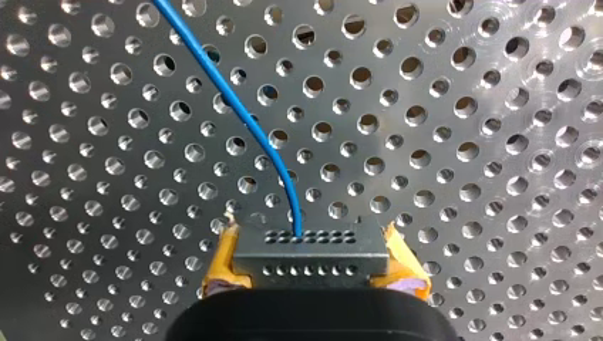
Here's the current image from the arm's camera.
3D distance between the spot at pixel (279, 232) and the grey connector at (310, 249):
14 mm
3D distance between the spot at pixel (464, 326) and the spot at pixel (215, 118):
168 mm
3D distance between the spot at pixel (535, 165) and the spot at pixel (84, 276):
235 mm
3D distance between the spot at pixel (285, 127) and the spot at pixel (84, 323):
173 mm
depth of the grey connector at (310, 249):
122 mm
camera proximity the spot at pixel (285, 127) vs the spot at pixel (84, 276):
the spot at pixel (285, 127)
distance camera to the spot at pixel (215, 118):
190 mm
